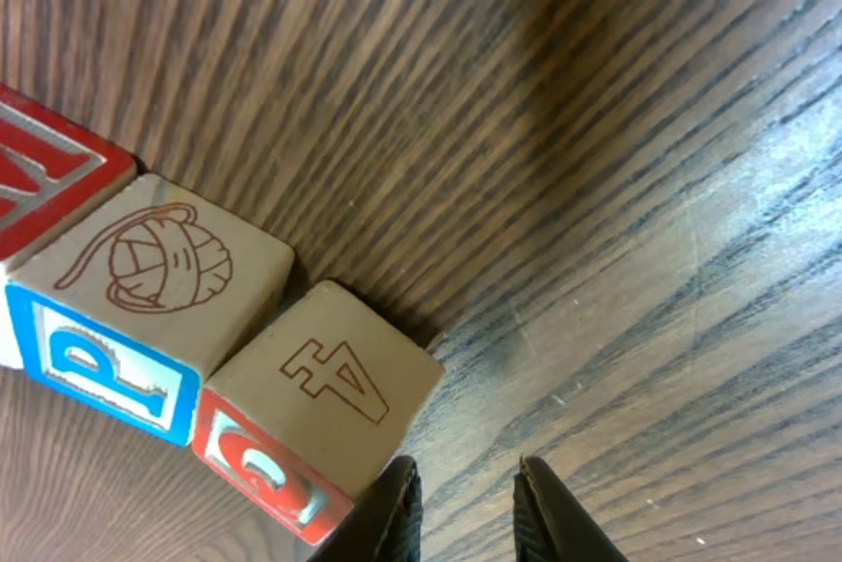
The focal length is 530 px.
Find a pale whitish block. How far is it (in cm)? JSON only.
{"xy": [149, 292], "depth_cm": 7.9}
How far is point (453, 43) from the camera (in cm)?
6.7
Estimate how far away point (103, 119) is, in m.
0.089
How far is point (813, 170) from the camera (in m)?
0.067
